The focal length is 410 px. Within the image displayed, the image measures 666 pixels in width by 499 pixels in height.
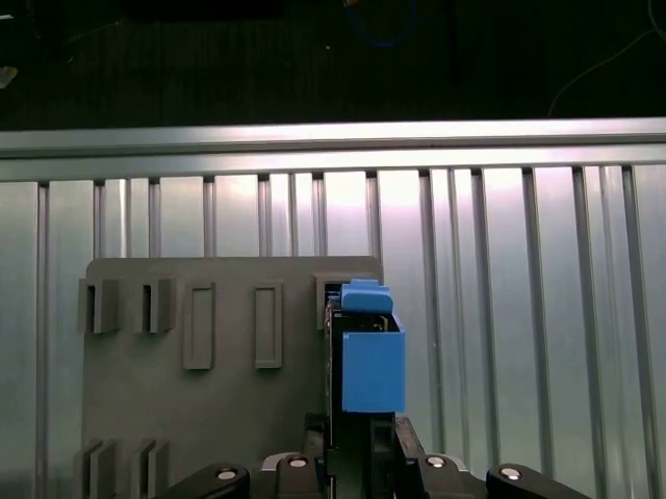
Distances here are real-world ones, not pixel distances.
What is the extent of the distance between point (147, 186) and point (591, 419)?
1.209ft

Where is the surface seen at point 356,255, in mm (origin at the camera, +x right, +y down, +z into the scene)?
(17, 0, 300)

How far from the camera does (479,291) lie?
306 mm

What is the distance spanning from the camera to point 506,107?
1.16 m

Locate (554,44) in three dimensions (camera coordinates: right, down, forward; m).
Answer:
(0.642, -0.613, 1.185)

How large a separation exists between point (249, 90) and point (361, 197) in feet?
3.12

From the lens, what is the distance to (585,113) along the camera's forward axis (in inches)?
46.48

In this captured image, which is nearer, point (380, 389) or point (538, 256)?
point (380, 389)

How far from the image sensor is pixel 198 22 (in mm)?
1130

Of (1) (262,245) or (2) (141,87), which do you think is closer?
(1) (262,245)

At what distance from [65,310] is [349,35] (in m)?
1.10

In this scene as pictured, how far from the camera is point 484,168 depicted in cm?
30.9

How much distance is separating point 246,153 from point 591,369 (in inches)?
11.92

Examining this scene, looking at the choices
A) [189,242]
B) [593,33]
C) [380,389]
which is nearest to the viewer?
[380,389]

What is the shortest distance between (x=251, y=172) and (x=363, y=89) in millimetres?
938

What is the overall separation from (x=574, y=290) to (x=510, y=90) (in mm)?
1042

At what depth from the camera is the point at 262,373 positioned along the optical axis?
0.931 ft

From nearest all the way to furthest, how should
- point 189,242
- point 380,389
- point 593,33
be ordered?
1. point 380,389
2. point 189,242
3. point 593,33

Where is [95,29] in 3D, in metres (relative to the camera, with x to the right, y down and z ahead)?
(-0.654, -0.618, 1.117)

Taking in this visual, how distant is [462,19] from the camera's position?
116.8cm

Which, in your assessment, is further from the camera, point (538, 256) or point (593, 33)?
point (593, 33)

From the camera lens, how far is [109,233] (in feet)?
0.96

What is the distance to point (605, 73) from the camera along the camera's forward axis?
1.19 metres
